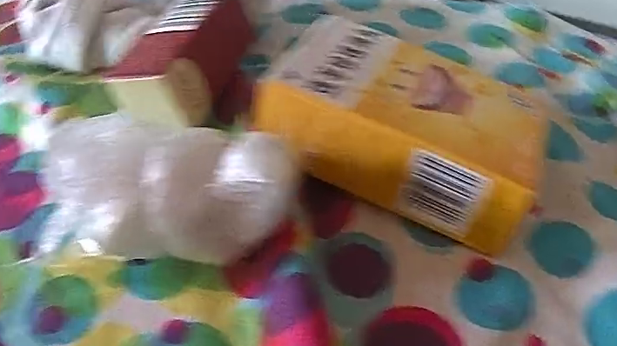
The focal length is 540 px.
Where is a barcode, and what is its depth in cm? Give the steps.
Location: (440, 194)
Edge pixels: (406, 178), (476, 210)
Apparent size = √((476 − 406)² + (210 − 178)²) = 77 px
Physical size ≈ 2.3 cm
Distance = focal length × physical size ÷ apparent size = 540 × 2.3 ÷ 77 = 16.1 cm
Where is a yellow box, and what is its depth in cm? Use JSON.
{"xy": [392, 123], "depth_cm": 14.8}
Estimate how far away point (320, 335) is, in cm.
13.4
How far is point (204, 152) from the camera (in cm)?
14.2
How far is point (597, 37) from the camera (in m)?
0.265
